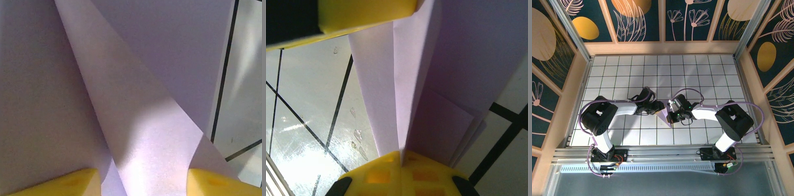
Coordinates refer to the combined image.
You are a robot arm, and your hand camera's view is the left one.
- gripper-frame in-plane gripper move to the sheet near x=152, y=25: right 0.1 in / up 2.0 in
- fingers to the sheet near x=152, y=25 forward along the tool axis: 1.0 in
